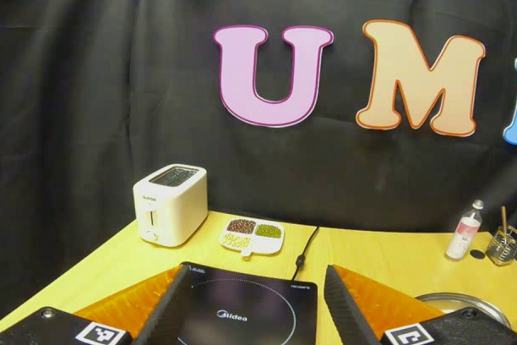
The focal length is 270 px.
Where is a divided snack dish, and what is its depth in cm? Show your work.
Pixel: (251, 237)
Opposite edges: (222, 233), (283, 243)
Size in pixels = √((283 − 222)² + (243 − 233)²) = 62 px
True size ≈ 15.2 cm
Depth = focal length × true size ÷ size in pixels = 270 × 15.2 ÷ 62 = 66.2 cm
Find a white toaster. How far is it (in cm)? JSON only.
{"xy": [169, 204], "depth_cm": 52.1}
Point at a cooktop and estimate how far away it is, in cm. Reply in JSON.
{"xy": [238, 336], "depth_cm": 29.9}
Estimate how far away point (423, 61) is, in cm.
53.5
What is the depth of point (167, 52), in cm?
67.9
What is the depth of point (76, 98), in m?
0.622
